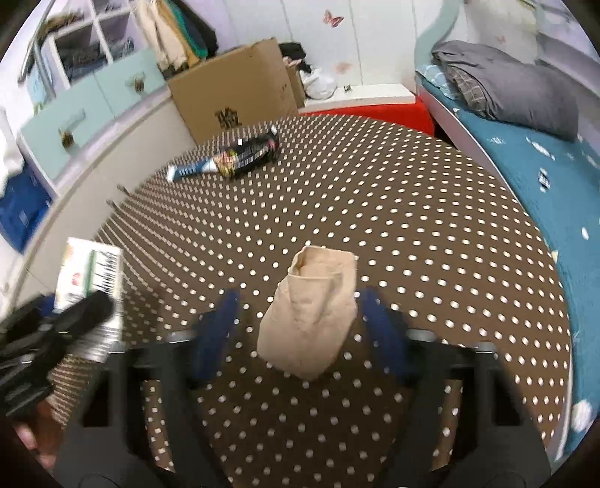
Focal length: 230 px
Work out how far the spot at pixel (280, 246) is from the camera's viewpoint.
0.167 m
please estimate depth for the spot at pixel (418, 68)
1.061 m
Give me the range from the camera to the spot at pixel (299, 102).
1.156 m
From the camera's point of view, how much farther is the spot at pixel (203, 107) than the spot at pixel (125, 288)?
0.642 m
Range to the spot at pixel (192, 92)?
0.757 m
